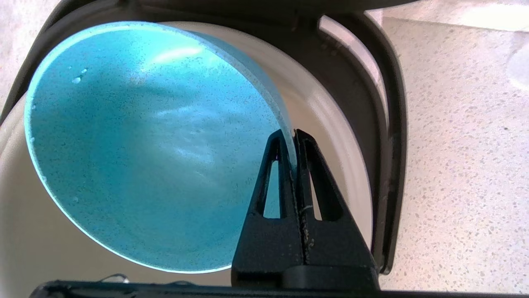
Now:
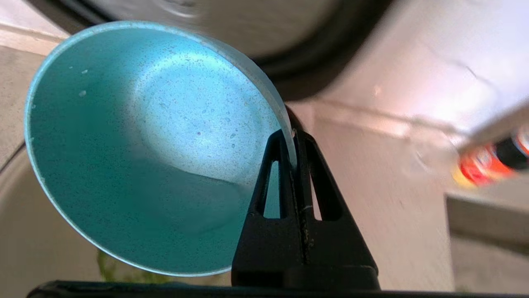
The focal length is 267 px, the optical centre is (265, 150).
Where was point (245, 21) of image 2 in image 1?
out of view
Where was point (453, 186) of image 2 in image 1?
out of view
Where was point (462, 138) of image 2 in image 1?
out of view
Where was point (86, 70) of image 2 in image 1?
moved
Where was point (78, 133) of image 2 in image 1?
moved
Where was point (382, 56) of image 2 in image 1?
out of view
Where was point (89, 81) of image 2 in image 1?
moved
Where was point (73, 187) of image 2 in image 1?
moved
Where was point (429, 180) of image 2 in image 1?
out of view
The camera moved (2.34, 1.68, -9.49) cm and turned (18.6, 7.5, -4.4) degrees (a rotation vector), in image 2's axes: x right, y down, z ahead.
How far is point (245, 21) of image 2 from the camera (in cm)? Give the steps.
Match in image 1: out of view, so can't triangulate
Depth ≈ 18.9 cm
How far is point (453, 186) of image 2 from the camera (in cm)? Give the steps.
Match in image 1: out of view, so can't triangulate
Depth ≈ 47.9 cm
